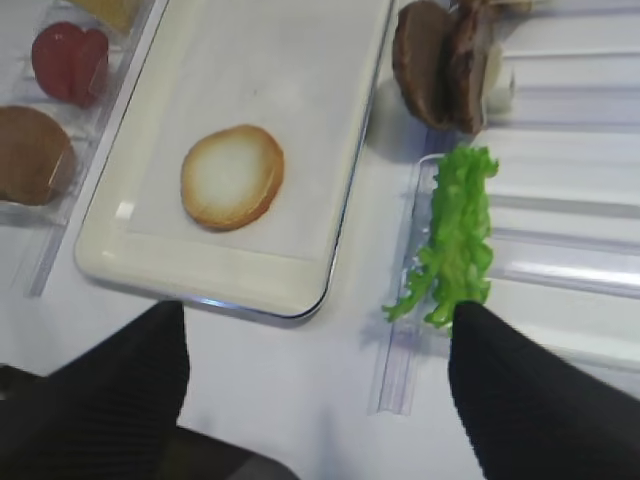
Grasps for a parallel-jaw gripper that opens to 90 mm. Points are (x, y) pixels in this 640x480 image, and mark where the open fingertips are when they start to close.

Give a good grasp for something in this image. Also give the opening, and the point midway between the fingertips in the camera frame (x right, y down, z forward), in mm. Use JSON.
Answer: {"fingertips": [[409, 221], [525, 259]], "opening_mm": 64, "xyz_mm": [76, 8, 262]}

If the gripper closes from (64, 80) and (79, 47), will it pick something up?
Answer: No

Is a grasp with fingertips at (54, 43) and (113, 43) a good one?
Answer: Yes

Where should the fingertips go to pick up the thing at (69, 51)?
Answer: [[55, 102], [88, 26]]

